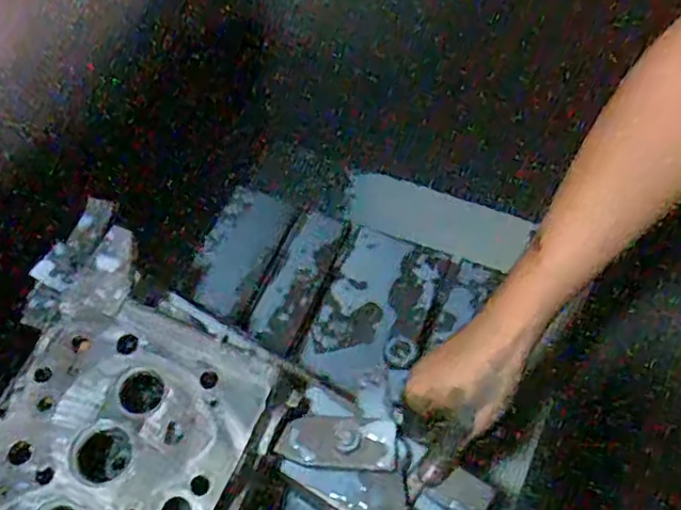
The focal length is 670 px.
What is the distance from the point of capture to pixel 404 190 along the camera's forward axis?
39.99 inches

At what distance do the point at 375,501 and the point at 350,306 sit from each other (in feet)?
1.83

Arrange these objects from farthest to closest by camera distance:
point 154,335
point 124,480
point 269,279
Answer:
point 269,279
point 154,335
point 124,480

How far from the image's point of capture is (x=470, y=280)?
3.357 feet

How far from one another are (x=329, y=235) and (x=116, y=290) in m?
0.58

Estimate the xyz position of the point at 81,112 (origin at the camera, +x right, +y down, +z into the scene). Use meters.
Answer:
(-0.295, -0.161, 0.772)

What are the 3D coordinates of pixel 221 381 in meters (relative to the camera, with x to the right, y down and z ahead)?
(-0.082, 0.087, 0.455)

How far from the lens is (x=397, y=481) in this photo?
472 mm

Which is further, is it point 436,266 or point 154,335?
point 436,266

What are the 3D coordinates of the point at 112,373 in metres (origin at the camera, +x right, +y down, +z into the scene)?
(-0.159, 0.083, 0.461)

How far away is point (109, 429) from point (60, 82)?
46.6cm

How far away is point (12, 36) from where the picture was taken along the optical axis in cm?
74.6

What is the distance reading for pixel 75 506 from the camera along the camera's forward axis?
41.6cm

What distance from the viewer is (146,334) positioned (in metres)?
0.48

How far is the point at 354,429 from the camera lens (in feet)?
1.60

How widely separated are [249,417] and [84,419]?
0.369 ft

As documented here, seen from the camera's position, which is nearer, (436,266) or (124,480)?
(124,480)

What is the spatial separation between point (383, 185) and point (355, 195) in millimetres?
48

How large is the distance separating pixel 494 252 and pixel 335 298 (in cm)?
25.6

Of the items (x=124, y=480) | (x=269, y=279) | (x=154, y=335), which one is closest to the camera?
(x=124, y=480)

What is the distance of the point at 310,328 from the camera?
3.320 ft

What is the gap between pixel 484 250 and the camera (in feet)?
3.40

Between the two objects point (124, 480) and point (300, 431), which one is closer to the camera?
point (124, 480)
